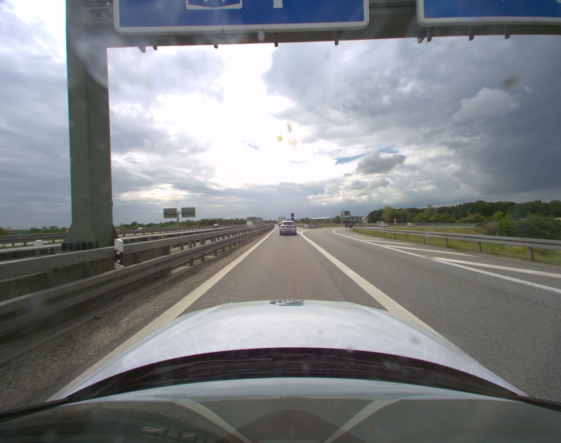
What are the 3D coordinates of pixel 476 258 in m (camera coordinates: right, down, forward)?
(7.29, 1.42, 7.96)

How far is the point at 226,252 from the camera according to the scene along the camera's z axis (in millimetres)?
11048

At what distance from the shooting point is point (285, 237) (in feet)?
65.0

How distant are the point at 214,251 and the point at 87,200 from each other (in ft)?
19.0

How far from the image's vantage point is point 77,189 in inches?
172

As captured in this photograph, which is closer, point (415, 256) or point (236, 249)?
point (415, 256)

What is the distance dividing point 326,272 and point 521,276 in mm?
4868

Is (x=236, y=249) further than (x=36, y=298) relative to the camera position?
Yes

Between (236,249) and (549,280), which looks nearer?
(549,280)

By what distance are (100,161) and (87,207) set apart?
1100mm

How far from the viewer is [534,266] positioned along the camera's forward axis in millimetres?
6451

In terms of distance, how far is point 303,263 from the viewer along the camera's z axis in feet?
25.1

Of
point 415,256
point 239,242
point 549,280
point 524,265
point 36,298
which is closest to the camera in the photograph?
point 36,298

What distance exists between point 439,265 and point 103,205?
9.61 metres

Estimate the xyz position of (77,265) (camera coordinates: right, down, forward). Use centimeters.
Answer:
(-337, 73, 342)

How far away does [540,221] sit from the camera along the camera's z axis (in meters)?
71.1

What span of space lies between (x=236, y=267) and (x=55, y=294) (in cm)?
459

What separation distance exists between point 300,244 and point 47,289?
11.7 m

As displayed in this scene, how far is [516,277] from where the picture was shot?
5324 mm

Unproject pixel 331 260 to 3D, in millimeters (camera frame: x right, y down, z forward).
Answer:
(1803, 1516, 8003)

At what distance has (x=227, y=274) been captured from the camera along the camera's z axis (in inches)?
252

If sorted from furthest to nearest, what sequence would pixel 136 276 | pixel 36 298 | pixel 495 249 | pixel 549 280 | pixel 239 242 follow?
1. pixel 239 242
2. pixel 495 249
3. pixel 549 280
4. pixel 136 276
5. pixel 36 298

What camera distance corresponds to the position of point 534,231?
229 feet
